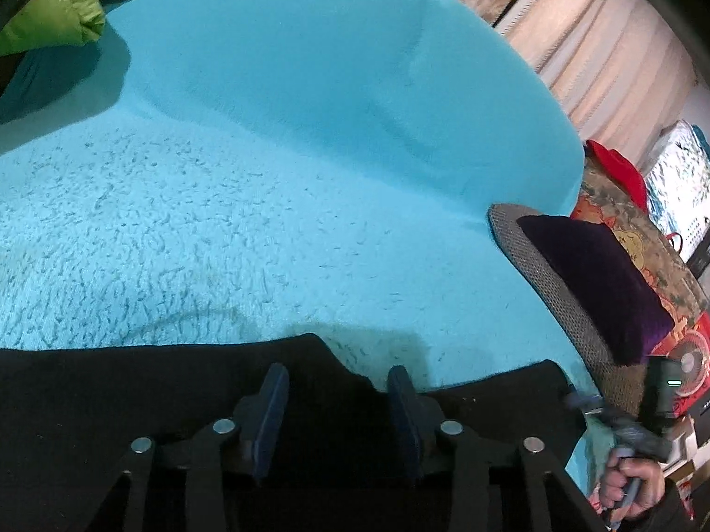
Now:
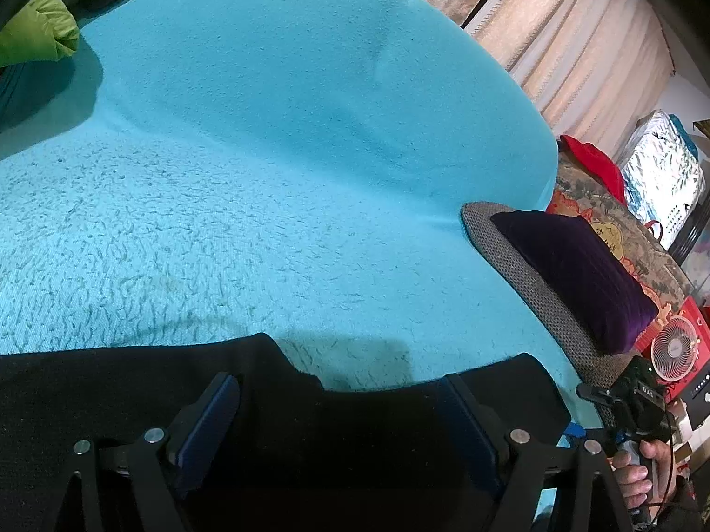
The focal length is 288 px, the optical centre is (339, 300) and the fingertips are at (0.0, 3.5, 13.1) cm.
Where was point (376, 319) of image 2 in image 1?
[414, 320]
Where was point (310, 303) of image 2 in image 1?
[352, 302]
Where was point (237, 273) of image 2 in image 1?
[280, 269]
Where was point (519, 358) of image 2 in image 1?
[542, 364]
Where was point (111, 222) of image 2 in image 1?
[146, 210]
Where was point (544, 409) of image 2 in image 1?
[561, 416]
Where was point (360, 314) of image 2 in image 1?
[399, 314]
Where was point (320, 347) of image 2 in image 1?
[364, 347]
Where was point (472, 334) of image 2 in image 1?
[500, 337]
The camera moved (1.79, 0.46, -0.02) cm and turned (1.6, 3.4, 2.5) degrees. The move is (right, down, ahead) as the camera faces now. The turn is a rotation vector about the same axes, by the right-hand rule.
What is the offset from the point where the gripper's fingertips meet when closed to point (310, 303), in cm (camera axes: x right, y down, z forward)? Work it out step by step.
Same point in image 1: (352, 302)
Lens distortion: small
With the camera's turn undone = (352, 302) rotated by (-1.6, -3.4, -2.5) degrees = (335, 310)
Disparity in x = 335 - 310 = 25 px
Pixels from centre = 335 - 339 = -4 px
Depth = (focal length * move right - pixels from centre * move ahead) / disparity = (288 * 1.79 - (-4) * (-0.02)) / 25 = (515.52 - 0.08) / 25 = 515.44 / 25 = 20.6 cm
Right of the camera = (x - centre x) * depth / focal length = (310 - 339) * 20.6 / 288 = -2.1 cm
Down from the camera = (y - centre y) * depth / focal length = (303 - 300) * 20.6 / 288 = 0.2 cm
Offset = (right, down, depth) - fingertips = (-2.1, 0.2, 20.6) - (0.0, 3.5, 13.1) = (-2.1, -3.3, 7.5) cm
Would the fingertips close on that exact spot? no
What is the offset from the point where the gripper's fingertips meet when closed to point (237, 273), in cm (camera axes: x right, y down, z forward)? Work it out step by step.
Same point in image 1: (280, 269)
Lens distortion: too large to triangulate
Depth by eye ~ 18.7 cm
Right of the camera ~ -6.9 cm
Down from the camera ~ -1.8 cm
Offset = (right, down, depth) - fingertips = (-6.9, -1.8, 18.7) - (0.0, 3.5, 13.1) = (-6.9, -5.3, 5.6) cm
Would the fingertips close on that exact spot? no
